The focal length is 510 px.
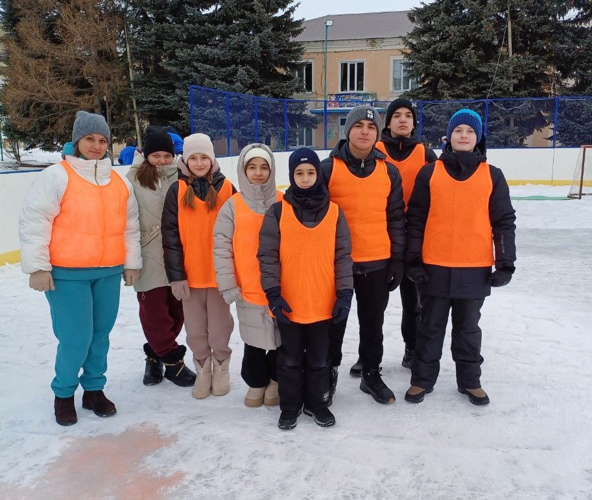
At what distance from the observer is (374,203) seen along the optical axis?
106 inches

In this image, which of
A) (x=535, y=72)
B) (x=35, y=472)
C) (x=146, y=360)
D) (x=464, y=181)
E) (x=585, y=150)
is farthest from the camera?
(x=535, y=72)

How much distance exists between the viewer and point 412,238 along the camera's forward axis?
9.11 feet

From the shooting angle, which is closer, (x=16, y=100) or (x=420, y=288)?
(x=420, y=288)

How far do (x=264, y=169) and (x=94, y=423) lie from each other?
1574 millimetres

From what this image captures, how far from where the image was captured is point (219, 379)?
9.70 feet

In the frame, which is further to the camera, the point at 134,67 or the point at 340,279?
the point at 134,67

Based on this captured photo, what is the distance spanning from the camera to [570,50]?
59.5ft

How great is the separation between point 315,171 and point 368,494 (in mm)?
1430

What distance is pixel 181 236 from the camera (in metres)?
2.80

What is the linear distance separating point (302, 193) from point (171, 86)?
18003 millimetres

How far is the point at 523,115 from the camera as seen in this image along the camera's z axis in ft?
49.2

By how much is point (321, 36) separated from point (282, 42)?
41.2 ft

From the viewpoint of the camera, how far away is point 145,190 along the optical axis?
2.92m

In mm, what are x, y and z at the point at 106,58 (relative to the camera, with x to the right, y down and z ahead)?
(-7531, -7583, 20312)

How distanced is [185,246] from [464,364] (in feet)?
5.48

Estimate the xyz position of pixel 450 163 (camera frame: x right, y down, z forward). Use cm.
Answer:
(81, -45, 268)

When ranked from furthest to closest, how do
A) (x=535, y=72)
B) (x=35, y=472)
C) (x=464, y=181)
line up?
(x=535, y=72)
(x=464, y=181)
(x=35, y=472)

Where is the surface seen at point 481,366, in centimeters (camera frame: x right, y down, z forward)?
(119, 75, 329)

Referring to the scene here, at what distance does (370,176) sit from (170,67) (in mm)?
17095

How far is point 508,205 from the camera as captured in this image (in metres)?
2.65

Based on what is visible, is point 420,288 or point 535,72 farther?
point 535,72

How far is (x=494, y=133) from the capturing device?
15109 millimetres
